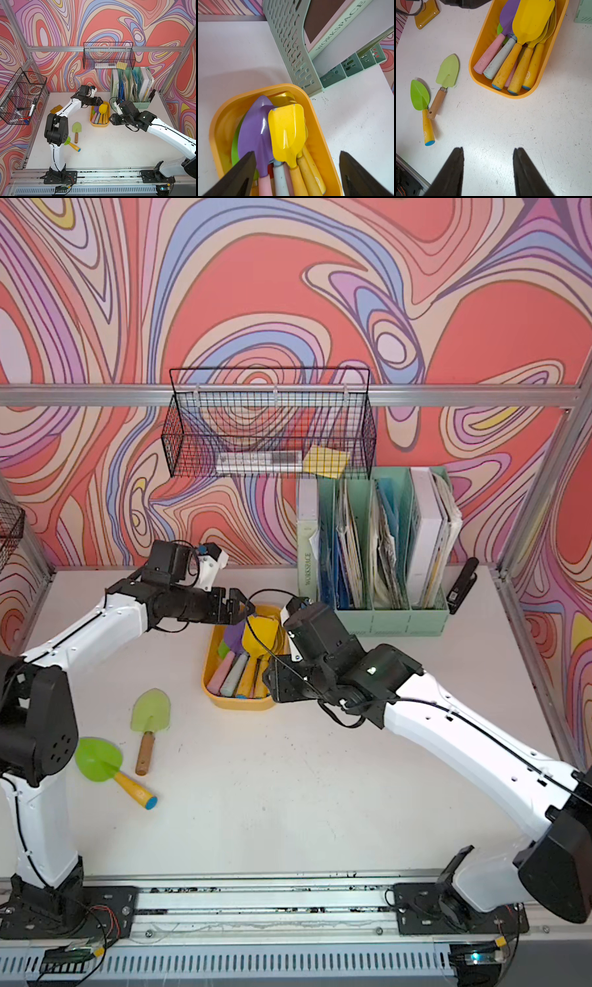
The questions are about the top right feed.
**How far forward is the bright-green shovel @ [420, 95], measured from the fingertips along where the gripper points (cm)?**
30.5 centimeters

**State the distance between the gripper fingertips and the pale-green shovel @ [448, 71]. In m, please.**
0.354 meters

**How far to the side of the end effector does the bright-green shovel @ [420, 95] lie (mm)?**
Left by 237 millimeters

